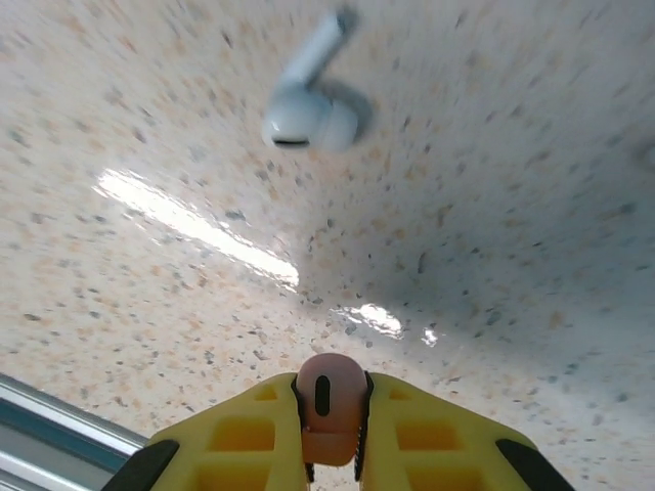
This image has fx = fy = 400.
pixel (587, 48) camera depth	0.089 metres
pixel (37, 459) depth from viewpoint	0.165 metres
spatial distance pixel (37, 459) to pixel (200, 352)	0.101 metres
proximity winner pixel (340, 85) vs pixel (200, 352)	Pixel (340, 85)
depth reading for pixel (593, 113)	0.093 metres
